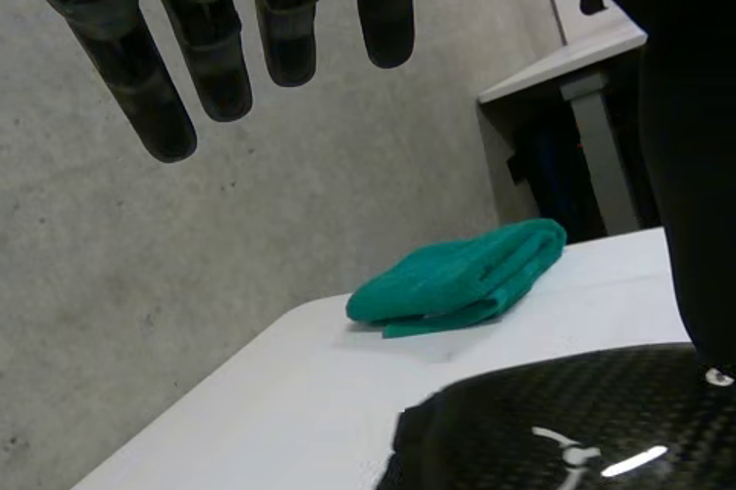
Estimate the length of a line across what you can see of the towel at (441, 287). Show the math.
Actual size ≈ 25.0 cm
Edges: (347, 311), (560, 257)
Size in the image = √((560 − 347)² + (311 − 257)²) = 220 px
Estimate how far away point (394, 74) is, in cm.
133.4
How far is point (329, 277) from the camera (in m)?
1.046
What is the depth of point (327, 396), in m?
0.586
